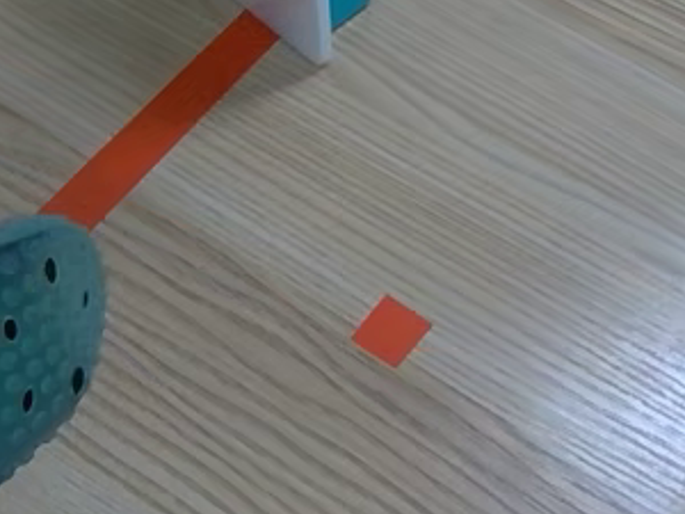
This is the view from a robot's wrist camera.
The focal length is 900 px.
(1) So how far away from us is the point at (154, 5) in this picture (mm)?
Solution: ~371 millimetres
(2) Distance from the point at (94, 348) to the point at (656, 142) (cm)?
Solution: ~26.4 centimetres
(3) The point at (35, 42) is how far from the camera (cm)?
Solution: ~36.5 centimetres
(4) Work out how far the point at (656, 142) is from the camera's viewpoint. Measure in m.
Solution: ~0.332 metres
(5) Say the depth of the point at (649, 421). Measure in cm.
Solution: ~28.5 centimetres
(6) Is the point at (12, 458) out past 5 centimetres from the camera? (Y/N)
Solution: Y
